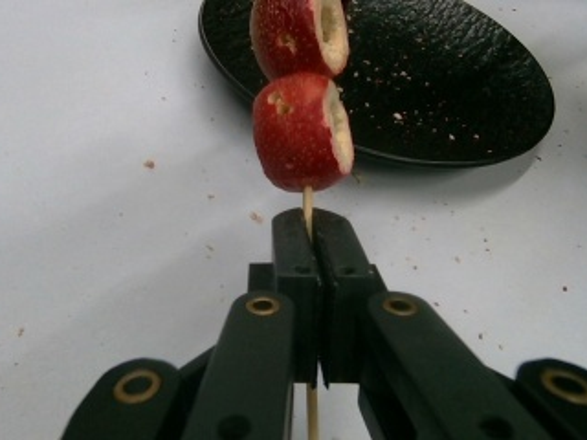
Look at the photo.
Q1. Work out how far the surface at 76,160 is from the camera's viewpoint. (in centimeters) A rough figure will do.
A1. Depth: 17 centimeters.

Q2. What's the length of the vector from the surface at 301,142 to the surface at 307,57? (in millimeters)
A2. That's roughly 22 millimeters.

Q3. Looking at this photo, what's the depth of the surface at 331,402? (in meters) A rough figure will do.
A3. Its depth is about 0.13 meters.

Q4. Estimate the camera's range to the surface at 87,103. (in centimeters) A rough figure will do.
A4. Estimated at 19 centimeters.

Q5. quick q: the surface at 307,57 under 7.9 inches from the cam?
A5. Yes

